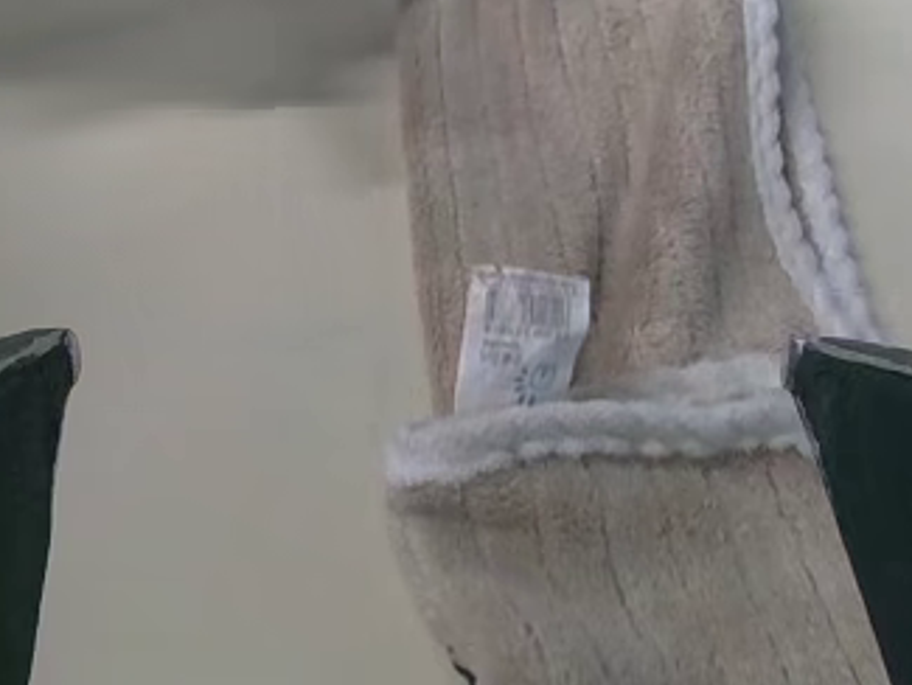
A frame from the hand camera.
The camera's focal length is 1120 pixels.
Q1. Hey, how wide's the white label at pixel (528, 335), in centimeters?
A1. 2.7 centimeters

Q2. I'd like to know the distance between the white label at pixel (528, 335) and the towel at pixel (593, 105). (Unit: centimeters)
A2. 7.3 centimeters

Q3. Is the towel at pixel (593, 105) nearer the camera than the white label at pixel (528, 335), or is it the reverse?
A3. The white label

